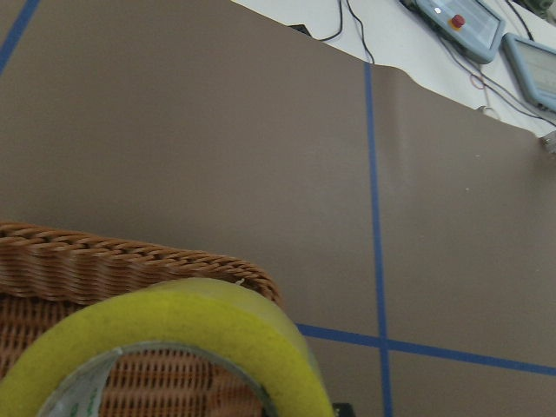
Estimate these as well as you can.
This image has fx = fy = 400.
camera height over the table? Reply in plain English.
It's 34.5 cm up.

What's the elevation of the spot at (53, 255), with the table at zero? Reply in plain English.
It's 5.6 cm up.

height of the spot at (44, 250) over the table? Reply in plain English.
It's 5.9 cm up.

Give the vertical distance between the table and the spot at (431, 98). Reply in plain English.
It's 0.0 cm up.

